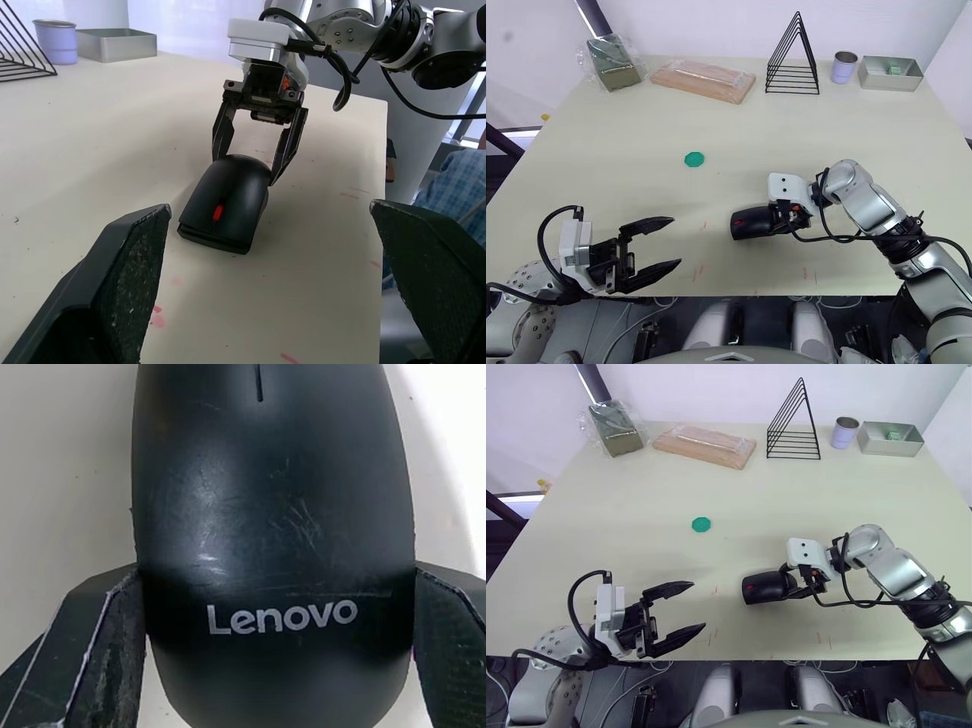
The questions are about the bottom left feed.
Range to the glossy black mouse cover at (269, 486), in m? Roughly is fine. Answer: approx. 0.09 metres
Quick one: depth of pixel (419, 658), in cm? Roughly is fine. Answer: approx. 9 centimetres
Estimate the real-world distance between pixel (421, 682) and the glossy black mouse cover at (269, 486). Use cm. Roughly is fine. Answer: approx. 4 centimetres
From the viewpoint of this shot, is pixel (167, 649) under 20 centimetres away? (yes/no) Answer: yes
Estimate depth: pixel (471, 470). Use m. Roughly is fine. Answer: approx. 0.13 metres
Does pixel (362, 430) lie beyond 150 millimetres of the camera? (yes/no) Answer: no
